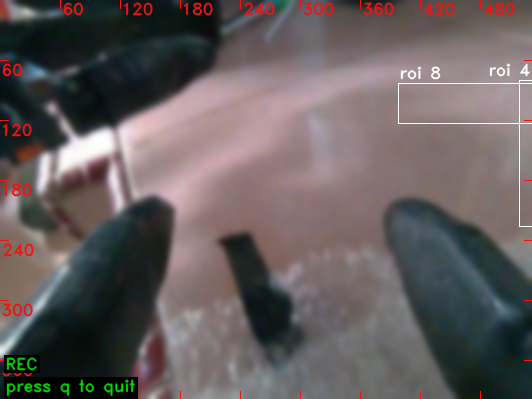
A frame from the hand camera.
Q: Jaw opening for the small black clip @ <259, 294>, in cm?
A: 1.7
